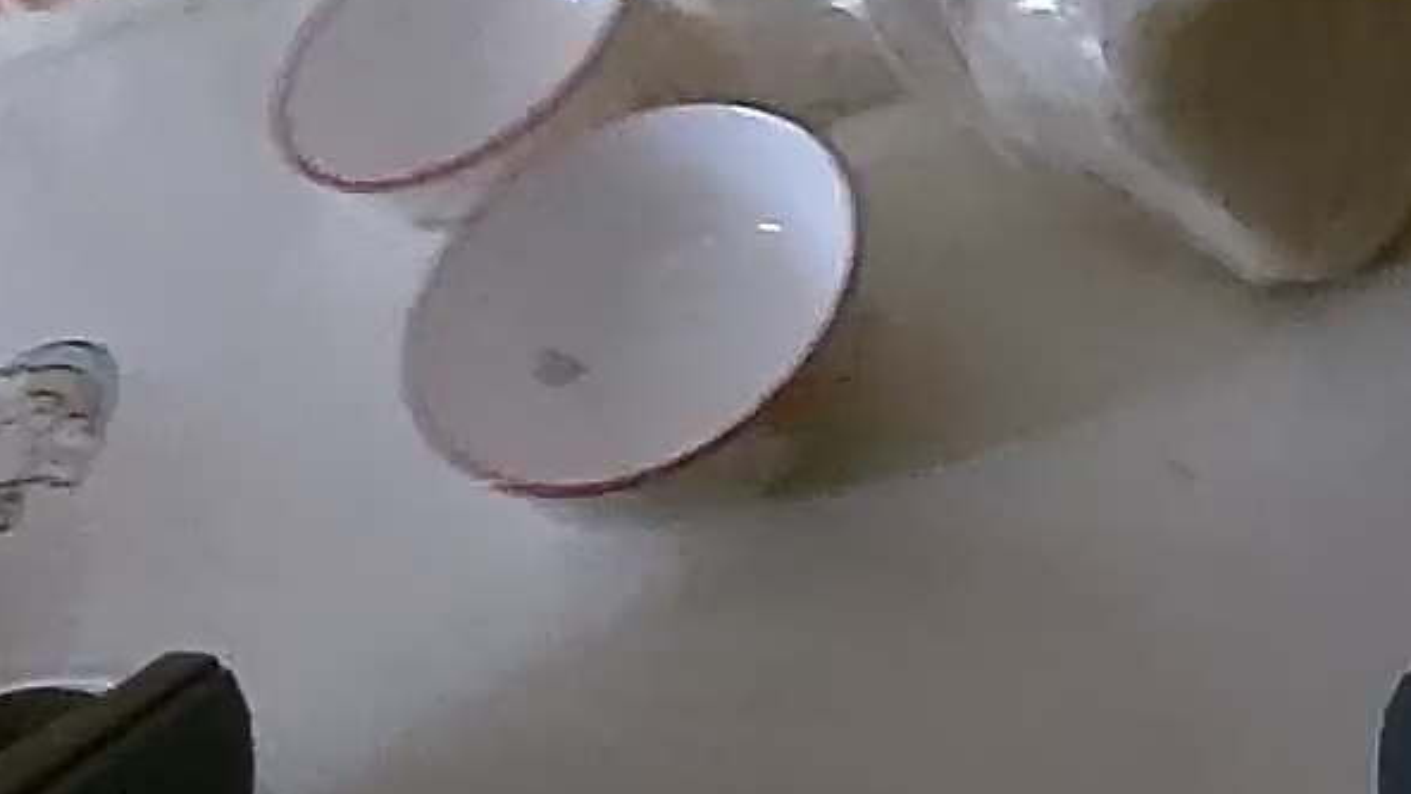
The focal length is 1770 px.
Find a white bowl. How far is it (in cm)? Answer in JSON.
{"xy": [628, 318], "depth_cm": 35.7}
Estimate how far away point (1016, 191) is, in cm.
35.6
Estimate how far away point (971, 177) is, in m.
0.363
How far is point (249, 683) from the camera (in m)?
0.340
